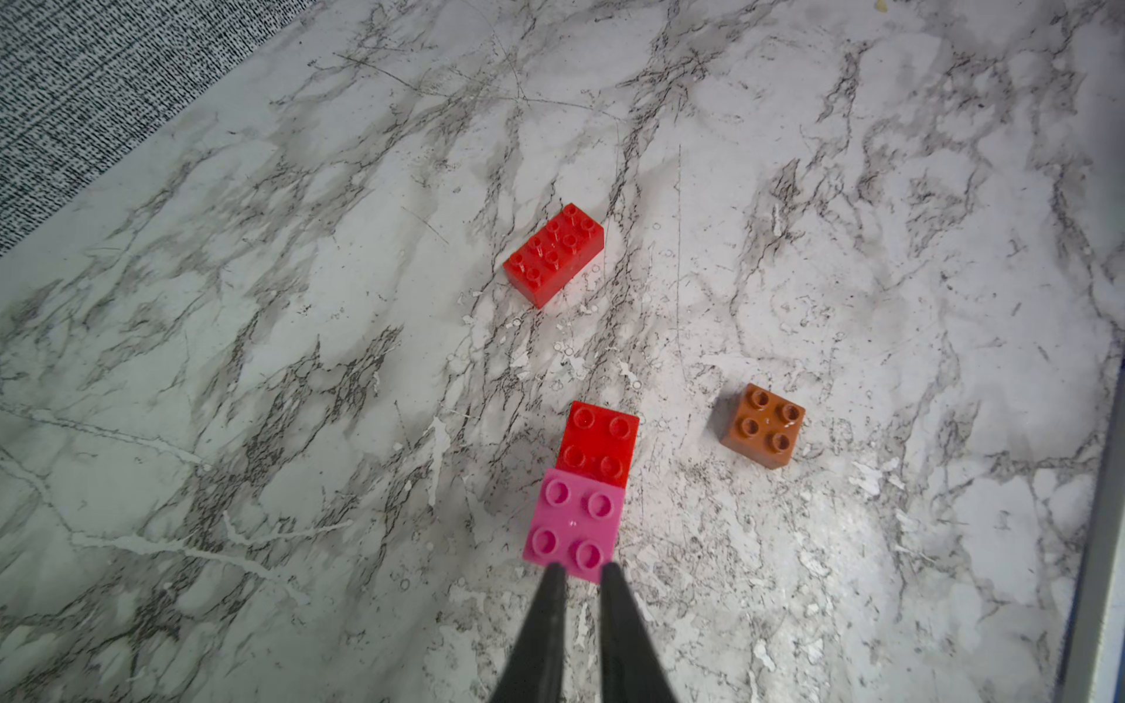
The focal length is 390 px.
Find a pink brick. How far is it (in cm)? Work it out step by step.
Location: (572, 535)
Edge pixels: (534, 514), (616, 537)
Apparent size = √((616 − 534)² + (537 − 514)²) = 85 px
Actual size ≈ 3.0 cm
Depth = focal length × actual size / apparent size = 390 × 3.0 / 85 = 13.8 cm
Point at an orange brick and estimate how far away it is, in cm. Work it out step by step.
Location: (767, 423)
Edge pixels: (750, 459), (779, 396)
Apparent size = √((779 − 750)² + (459 − 396)²) = 69 px
Actual size ≈ 3.4 cm
Depth = focal length × actual size / apparent size = 390 × 3.4 / 69 = 19.2 cm
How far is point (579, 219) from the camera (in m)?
0.25
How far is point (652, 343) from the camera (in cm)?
24.1
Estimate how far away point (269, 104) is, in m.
0.33
